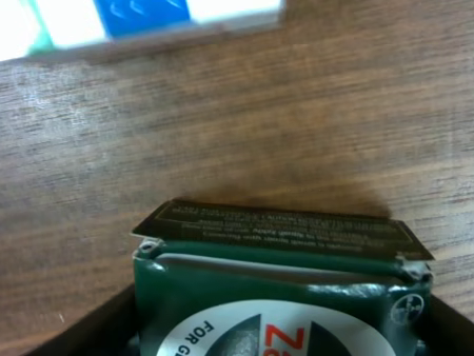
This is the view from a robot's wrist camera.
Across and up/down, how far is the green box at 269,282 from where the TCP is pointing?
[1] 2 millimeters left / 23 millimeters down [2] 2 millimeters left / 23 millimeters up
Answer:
[2] 2 millimeters left / 23 millimeters up
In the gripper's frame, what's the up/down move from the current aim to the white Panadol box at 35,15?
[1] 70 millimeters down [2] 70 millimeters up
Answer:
[2] 70 millimeters up
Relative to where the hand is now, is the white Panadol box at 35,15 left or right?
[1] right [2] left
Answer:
[2] left
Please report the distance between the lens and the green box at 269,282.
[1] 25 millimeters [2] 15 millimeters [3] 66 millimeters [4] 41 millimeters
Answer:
[3] 66 millimeters
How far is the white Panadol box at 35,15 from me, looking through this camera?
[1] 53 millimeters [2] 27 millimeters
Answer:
[1] 53 millimeters
